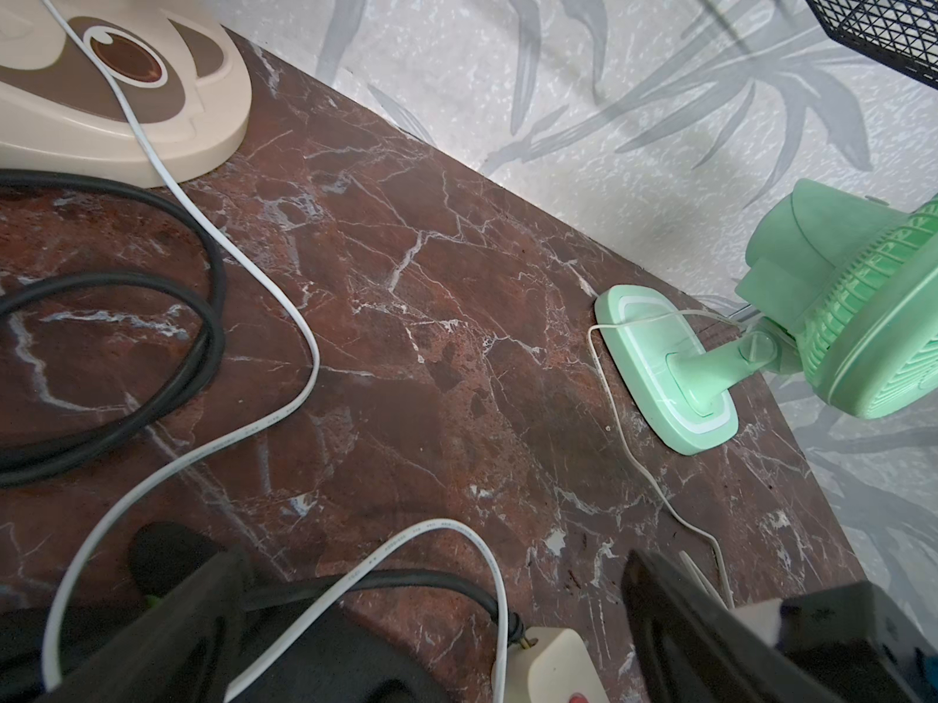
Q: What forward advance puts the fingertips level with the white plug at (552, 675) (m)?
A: Close to 0.042 meters.
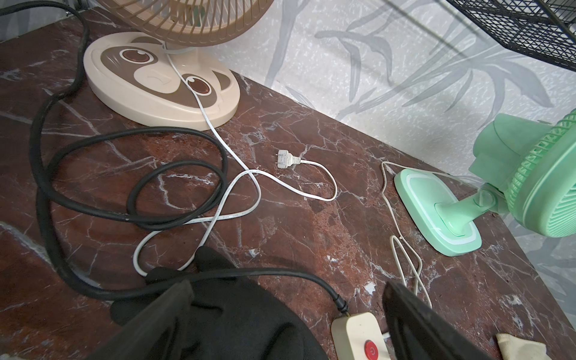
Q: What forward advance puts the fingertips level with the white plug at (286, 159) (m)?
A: Close to 0.245 meters.
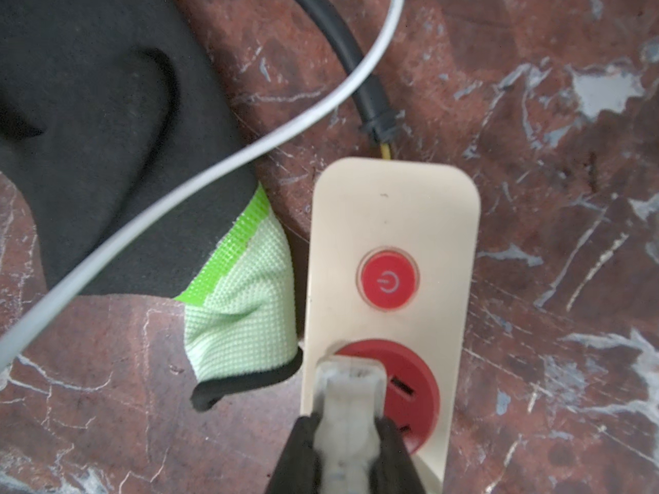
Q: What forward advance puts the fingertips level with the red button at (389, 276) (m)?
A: Close to 0.019 meters.
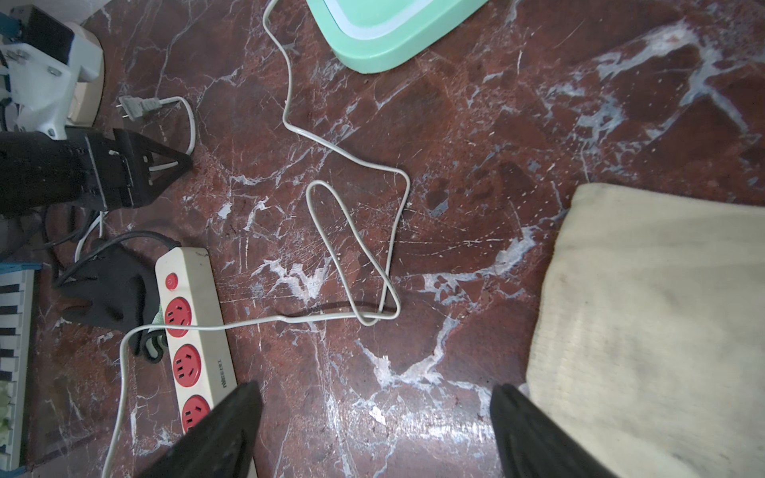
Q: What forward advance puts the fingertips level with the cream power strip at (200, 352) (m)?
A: Close to 0.120 meters.
